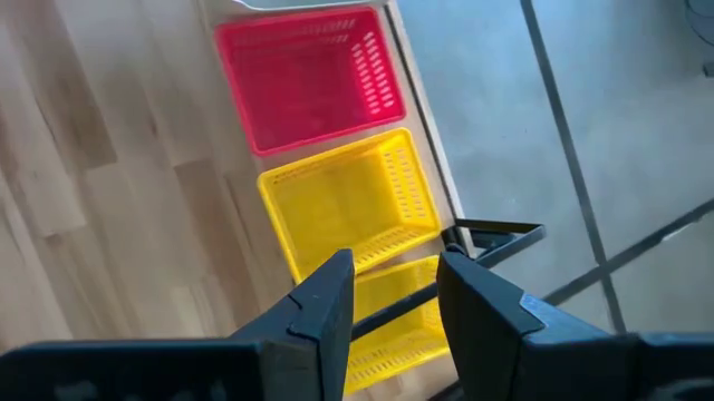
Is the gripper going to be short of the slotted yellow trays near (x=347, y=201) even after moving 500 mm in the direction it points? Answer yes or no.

no

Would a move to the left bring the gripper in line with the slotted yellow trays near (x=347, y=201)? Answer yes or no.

yes

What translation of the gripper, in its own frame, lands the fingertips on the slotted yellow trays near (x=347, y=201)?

left: 30 mm, then down: 82 mm, then forward: 275 mm

